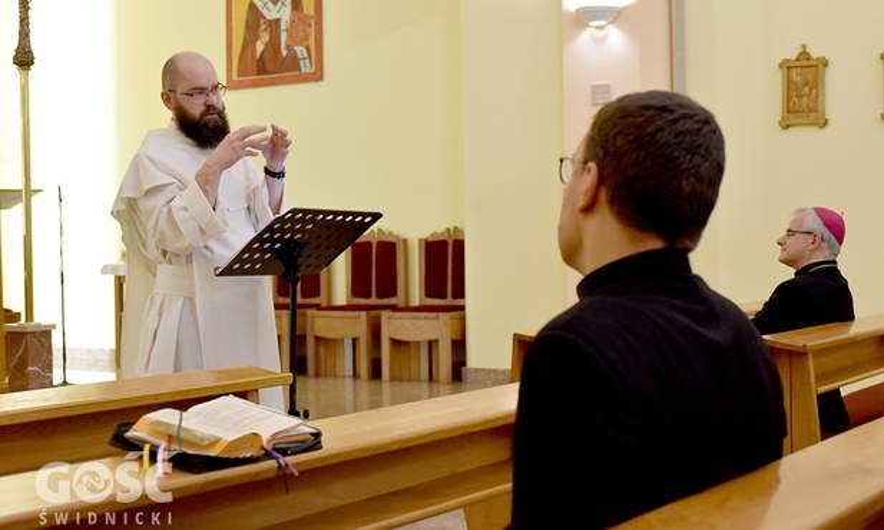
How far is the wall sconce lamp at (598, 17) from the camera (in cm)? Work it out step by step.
Endpoints: (575, 11), (620, 11)
Physical size ~ 33.5 cm
Apparent size = 620 - 575 = 45 px
Focal length ~ 1090 px
Depth = focal length * physical size / apparent size = 1090 * 33.5 / 45 = 811.4 cm
